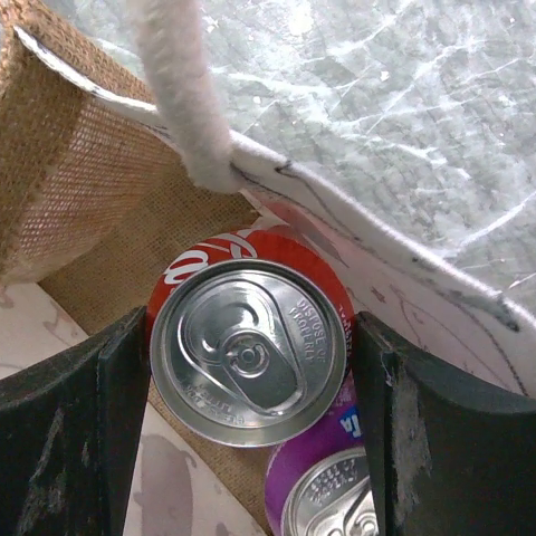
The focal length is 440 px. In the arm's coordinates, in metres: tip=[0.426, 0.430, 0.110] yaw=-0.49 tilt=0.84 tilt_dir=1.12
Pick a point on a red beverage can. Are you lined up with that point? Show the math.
Red beverage can: pixel (248, 352)
Going straight down, the gripper lands at: (263, 314)
Offset right in the picture ≈ -0.003 m
Offset up in the picture ≈ -0.006 m
Picture right, in the arm's axes = (cos(yaw), sin(yaw)) = (cos(-0.49), sin(-0.49)) = (0.882, -0.471)
Picture up, in the arm's axes = (-sin(yaw), cos(yaw)) = (0.471, 0.882)
Move = offset right × picture right + offset up × picture up = -0.003 × (0.882, -0.471) + (-0.006) × (0.471, 0.882) = (-0.005, -0.004) m
New position = tip + move = (0.426, 0.430) + (-0.005, -0.004) = (0.421, 0.426) m
Length of the move = √((-0.005)² + (-0.004)²) = 0.006 m
Lined up (within 0.02 m)? 0.006 < 0.02, so yes
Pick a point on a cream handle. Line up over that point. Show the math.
Cream handle: pixel (181, 101)
Going straight down, the gripper lands at: (263, 314)
Offset right in the picture ≈ -0.011 m
Offset up in the picture ≈ 0.048 m
Picture right, in the arm's axes = (cos(yaw), sin(yaw)) = (cos(-0.49), sin(-0.49)) = (0.882, -0.471)
Picture up, in the arm's axes = (-sin(yaw), cos(yaw)) = (0.471, 0.882)
Move = offset right × picture right + offset up × picture up = -0.011 × (0.882, -0.471) + 0.048 × (0.471, 0.882) = (0.013, 0.048) m
New position = tip + move = (0.426, 0.430) + (0.013, 0.048) = (0.439, 0.478) m
Length of the move = √(0.013² + 0.048²) = 0.050 m
Lined up before moving (within 0.02 m)? 0.050 ≥ 0.02, so no
